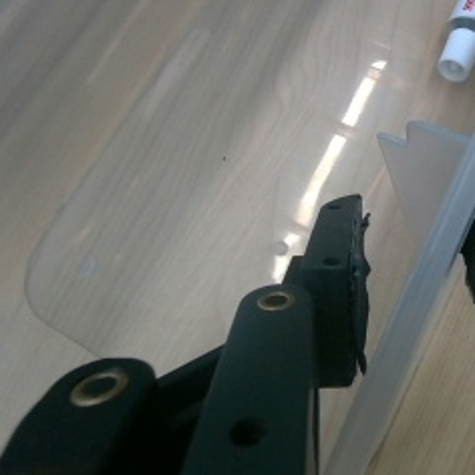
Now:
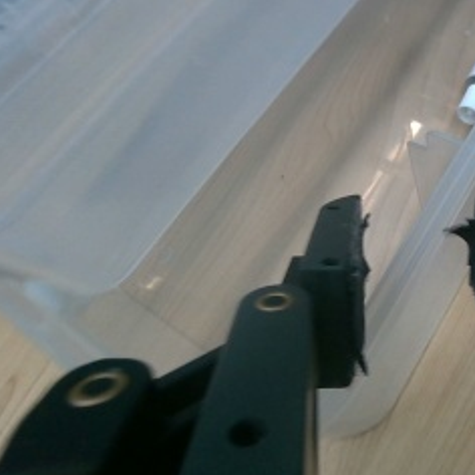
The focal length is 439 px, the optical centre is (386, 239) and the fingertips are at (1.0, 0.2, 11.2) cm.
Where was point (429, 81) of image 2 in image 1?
[399, 27]
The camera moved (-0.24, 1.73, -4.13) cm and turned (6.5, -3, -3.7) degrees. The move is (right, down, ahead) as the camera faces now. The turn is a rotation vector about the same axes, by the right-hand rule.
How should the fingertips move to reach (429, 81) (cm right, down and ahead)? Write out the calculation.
Same point in image 1: (399, 27)
Lens distortion: small
Corrected for the turn = (399, 27) rotated by (-6.5, 3, 3.7) degrees = (432, 87)
Parallax in y = 87 - 81 = 6 px, too small to triangulate
Depth by eye ≈ 25.4 cm
Right of the camera = (x - centre x) · depth / focal length = (429 - 386) · 25.4 / 439 = 2.5 cm
Down from the camera = (y - centre y) · depth / focal length = (81 - 239) · 25.4 / 439 = -9.1 cm
From the fingertips = (right, down, depth) - fingertips = (2.5, -9.1, 25.4) - (1.0, 0.2, 11.2) = (1.5, -9.3, 14.2) cm
Between the fingers? no
